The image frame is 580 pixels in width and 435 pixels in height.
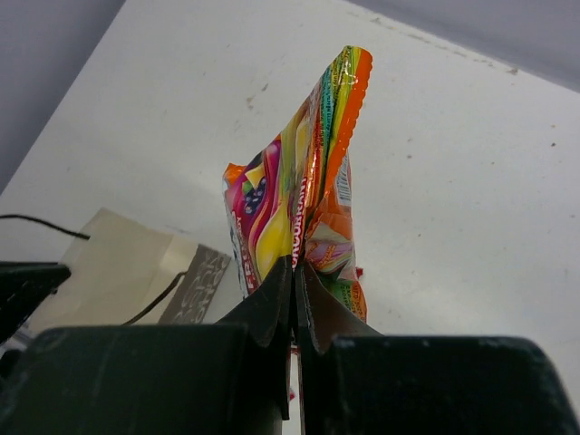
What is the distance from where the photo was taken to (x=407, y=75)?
571 millimetres

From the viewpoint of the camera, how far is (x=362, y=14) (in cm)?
59.5

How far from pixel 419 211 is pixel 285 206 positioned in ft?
1.367

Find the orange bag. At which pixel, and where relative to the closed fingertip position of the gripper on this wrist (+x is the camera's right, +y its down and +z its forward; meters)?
[304,199], offset (0.004, -0.027, -0.014)

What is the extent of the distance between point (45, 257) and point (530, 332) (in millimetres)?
734

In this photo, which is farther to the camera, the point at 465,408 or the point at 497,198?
the point at 497,198

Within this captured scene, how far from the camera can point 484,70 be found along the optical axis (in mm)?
565

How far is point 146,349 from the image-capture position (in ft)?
0.106

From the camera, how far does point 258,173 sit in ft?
0.622

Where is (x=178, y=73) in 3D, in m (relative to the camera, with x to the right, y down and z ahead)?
(-0.199, -0.252, 0.597)

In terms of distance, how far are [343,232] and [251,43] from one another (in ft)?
1.794

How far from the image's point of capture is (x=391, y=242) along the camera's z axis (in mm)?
527

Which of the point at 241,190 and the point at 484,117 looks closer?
the point at 241,190

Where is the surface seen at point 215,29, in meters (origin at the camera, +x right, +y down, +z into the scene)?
(-0.141, -0.333, 0.607)

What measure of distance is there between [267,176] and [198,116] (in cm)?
45.0

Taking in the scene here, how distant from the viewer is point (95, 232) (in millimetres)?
334

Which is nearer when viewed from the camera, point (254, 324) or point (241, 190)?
point (254, 324)

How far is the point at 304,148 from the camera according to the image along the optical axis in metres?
0.149
